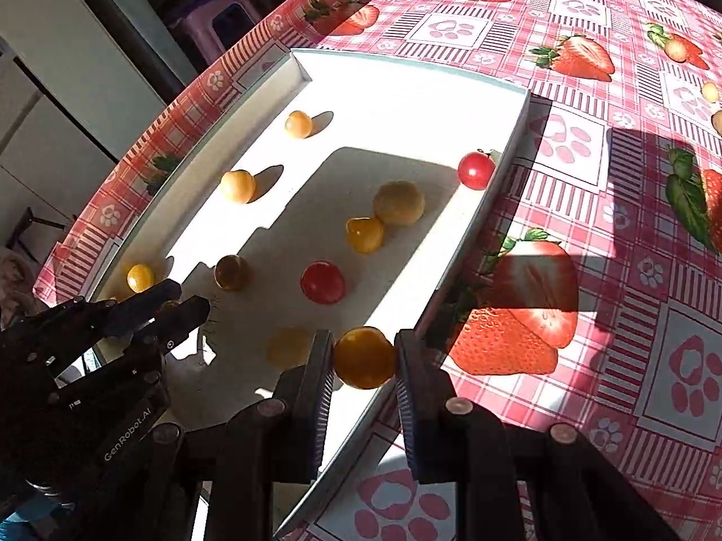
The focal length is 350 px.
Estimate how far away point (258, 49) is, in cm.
28.9
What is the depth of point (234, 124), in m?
0.26
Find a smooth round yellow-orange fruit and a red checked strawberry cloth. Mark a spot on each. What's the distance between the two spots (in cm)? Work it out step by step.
Smooth round yellow-orange fruit: pixel (362, 353), depth: about 11.7 cm
Red checked strawberry cloth: pixel (586, 23), depth: about 25.0 cm
Difference across the image: about 36.4 cm
Depth difference = 25.0 - 11.7 = 13.3 cm
Total distance = sqrt(difference across the image^2 + depth difference^2) = sqrt(36.4^2 + 13.3^2) = 38.8 cm
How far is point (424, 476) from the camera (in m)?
0.06
